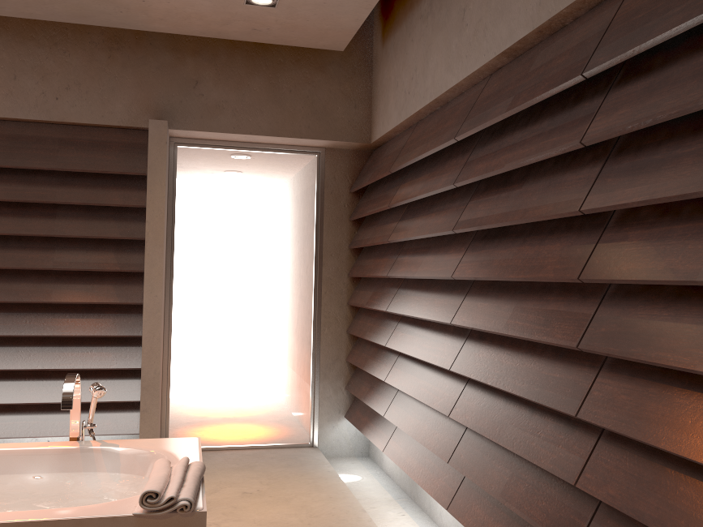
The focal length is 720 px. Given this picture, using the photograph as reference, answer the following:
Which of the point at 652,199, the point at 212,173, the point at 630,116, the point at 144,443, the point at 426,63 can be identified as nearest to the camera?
the point at 652,199

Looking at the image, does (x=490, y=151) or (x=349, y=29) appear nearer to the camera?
(x=490, y=151)

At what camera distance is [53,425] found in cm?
415

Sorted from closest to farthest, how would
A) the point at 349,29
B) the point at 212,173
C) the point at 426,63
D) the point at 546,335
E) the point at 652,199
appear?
the point at 652,199
the point at 546,335
the point at 426,63
the point at 349,29
the point at 212,173

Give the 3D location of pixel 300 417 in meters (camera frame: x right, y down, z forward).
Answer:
(-0.34, 1.03, 4.80)

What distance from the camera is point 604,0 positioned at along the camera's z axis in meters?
2.17

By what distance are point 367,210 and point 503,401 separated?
2.03 metres

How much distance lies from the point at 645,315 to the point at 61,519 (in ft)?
5.14

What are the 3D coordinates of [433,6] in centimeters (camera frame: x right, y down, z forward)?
(40, -126, 349)

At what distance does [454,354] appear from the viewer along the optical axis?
2962 mm

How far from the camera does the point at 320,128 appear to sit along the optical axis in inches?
180

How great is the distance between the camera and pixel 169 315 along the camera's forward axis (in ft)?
15.1

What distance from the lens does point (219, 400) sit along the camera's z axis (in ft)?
15.4

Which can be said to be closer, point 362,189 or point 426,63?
point 426,63

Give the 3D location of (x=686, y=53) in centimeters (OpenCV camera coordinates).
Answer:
(80, -50, 170)

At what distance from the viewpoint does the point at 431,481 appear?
10.4ft

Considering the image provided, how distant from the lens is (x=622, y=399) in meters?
1.82

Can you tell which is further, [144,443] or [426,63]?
[426,63]

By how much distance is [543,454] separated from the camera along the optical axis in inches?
85.6

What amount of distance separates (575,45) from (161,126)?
8.56 feet

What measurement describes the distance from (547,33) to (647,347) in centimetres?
127

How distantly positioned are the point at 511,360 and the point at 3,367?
296cm

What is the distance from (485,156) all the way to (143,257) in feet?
7.70
